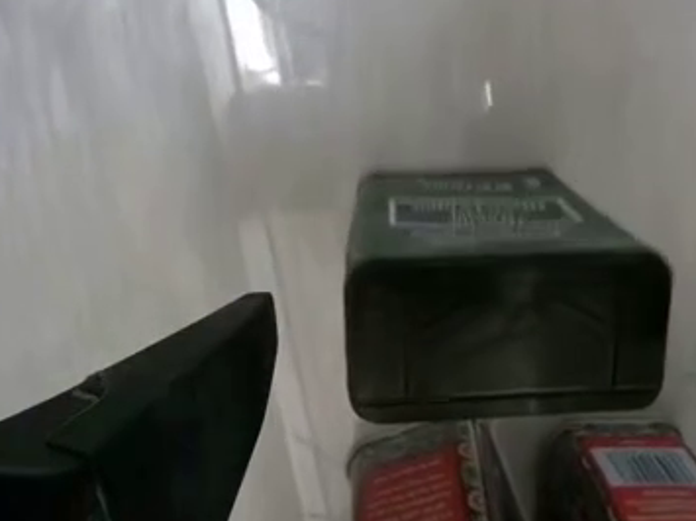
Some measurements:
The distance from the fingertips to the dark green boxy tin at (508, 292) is 0.006 m.
